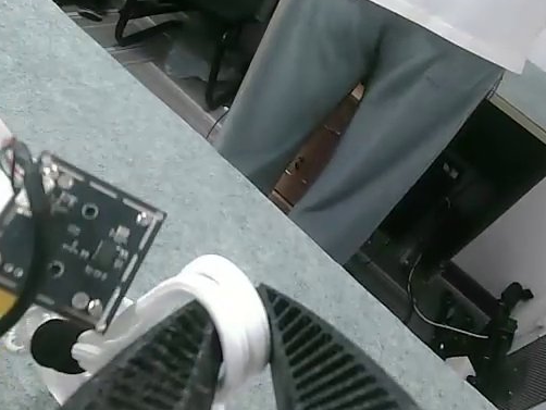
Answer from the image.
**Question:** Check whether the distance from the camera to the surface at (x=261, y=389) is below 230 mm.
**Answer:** nope

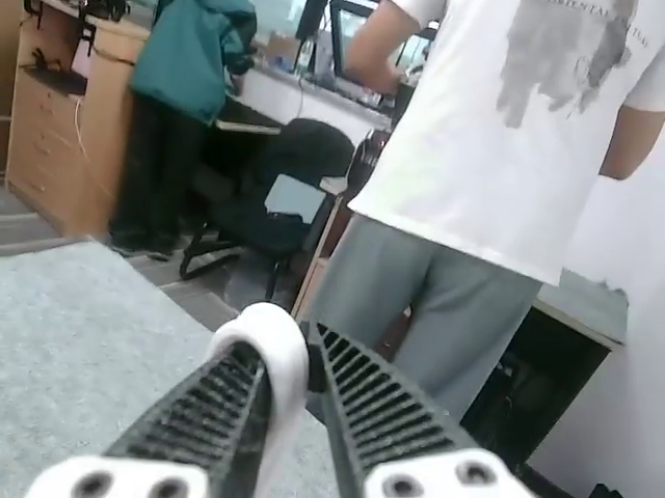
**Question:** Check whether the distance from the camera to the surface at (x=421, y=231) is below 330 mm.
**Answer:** nope

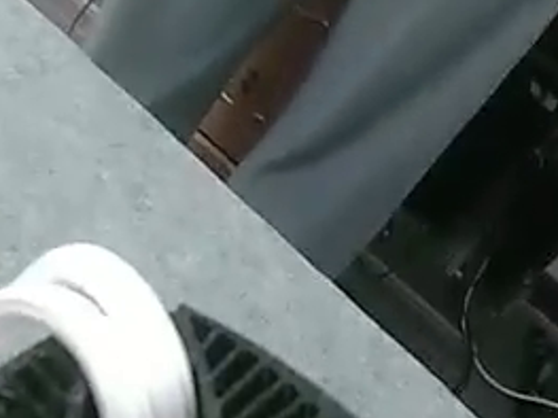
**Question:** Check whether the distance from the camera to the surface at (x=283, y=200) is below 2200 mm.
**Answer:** yep

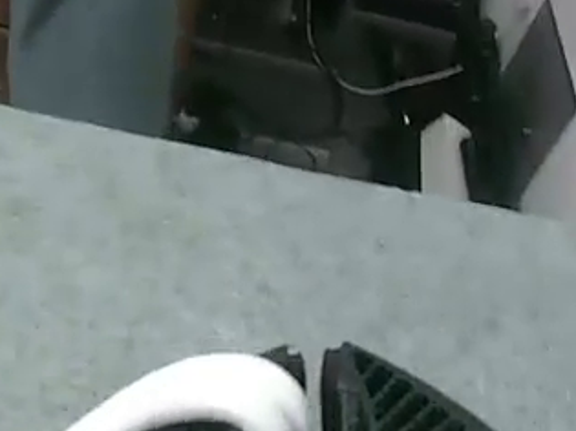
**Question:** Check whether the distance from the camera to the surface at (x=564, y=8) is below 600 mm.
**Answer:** nope

